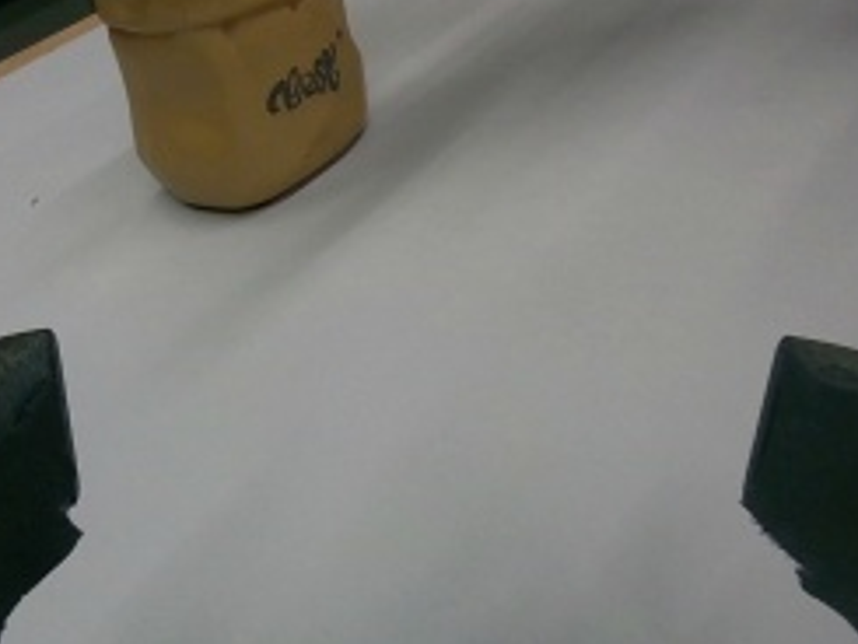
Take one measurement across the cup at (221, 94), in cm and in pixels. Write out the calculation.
Real span: about 8.0 cm
Edge pixels: (127, 94), (365, 94)
Span in pixels = 365 - 127 = 238 px
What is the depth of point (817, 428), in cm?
8.2
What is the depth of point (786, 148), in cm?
22.6
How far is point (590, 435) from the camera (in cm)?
16.5
